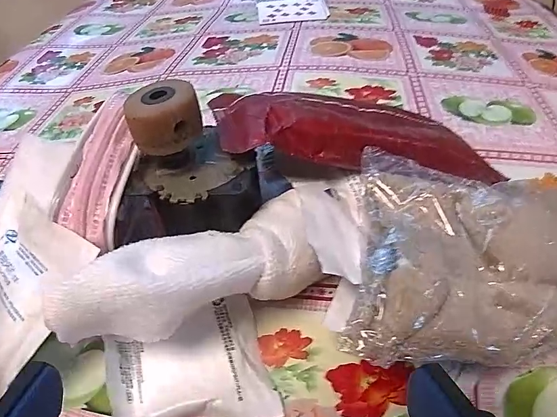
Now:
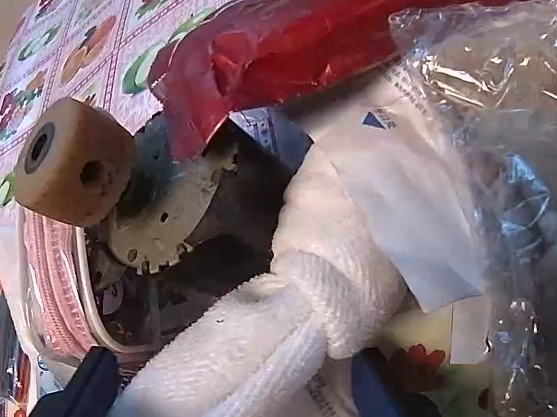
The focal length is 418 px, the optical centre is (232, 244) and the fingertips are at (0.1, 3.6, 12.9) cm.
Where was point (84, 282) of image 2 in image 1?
[118, 188]
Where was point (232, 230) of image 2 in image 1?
[223, 208]
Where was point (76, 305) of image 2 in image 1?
[103, 199]
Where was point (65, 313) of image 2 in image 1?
[91, 201]
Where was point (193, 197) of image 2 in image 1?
[217, 175]
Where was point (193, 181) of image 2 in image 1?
[220, 168]
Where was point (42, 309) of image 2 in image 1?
[72, 193]
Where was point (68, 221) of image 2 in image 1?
[145, 143]
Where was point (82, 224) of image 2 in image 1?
[148, 150]
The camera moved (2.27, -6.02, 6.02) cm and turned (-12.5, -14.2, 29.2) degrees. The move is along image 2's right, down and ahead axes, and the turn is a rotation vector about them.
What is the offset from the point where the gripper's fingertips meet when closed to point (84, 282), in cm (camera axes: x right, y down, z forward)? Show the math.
In image 1: (118, 188)
Lens distortion: small
Without the rotation = (118, 188) rotated by (12.5, 14.2, -29.2) degrees = (183, 137)
Disparity in y = 137 - 282 = -145 px
Pixels from centre = 137 - 244 = -107 px
Depth = (focal length × move down - pixels from centre × move ahead) / disparity = (418 × (-6.02) - (-107) × 6.02) / (-145) = (-2516.36 - (-644.14)) / (-145) = -1872.22 / (-145) = 12.9 cm
Right of the camera ≈ -4.8 cm
Down from the camera ≈ 1.2 cm
Offset = (right, down, depth) - fingertips = (-4.8, 1.2, 12.9) - (0.1, 3.6, 12.9) = (-4.9, -2.4, 0.0) cm
Would closing now pinch that exact spot? no
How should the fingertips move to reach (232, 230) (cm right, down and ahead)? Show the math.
In image 1: (223, 208)
Lens distortion: small
Without the rotation = (223, 208) rotated by (12.5, 14.2, -29.2) degrees = (284, 97)
Disparity in y = 97 - 230 = -133 px
Pixels from centre = 97 - 244 = -147 px
Depth = (focal length × move down - pixels from centre × move ahead) / disparity = (418 × (-6.02) - (-147) × 6.02) / (-133) = (-2516.36 - (-884.94)) / (-133) = -1631.42 / (-133) = 12.3 cm
Right of the camera = (x - centre x) × depth / focal length = (232 - 232) × 12.3 / 418 = 0.0 cm
Down from the camera = (y - centre y) × depth / focal length = (230 - 244) × 12.3 / 418 = -0.4 cm
Offset = (right, down, depth) - fingertips = (0.0, -0.4, 12.3) - (0.1, 3.6, 12.9) = (-0.1, -4.0, -0.6) cm
Would closing now pinch that exact spot? no
